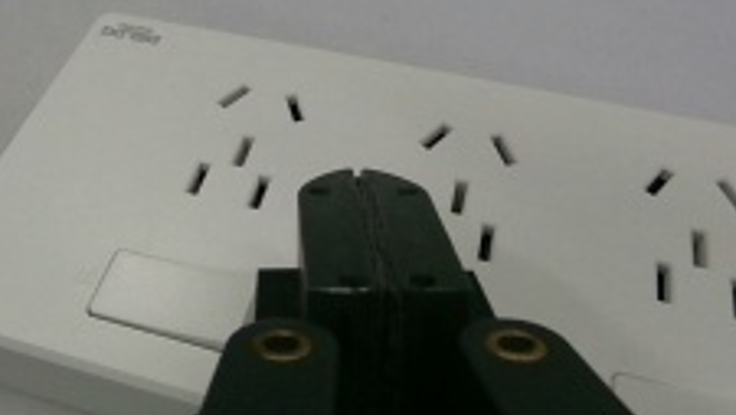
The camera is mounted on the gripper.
Are the camera and the white power strip @ (587, 266) separated by more than 9 centimetres? -> Yep.
Camera distance of point (511, 187) in centimeters? Digits only. -> 14.1
What depth does the camera see the grey switch @ (161, 289) at in centimeters? Digits only. -> 12.3
Depth of point (505, 259) minus depth of point (309, 351) in centimeters? Digits only. -> 6.1
Estimate how far from the lens point (201, 223) is. In centimeters, please. Digits only. -> 13.2
For this image, determine the depth of point (194, 148). In centimeters, please. Digits only. -> 14.3
does the camera sit more than 5 centimetres from point (358, 302) -> Yep.
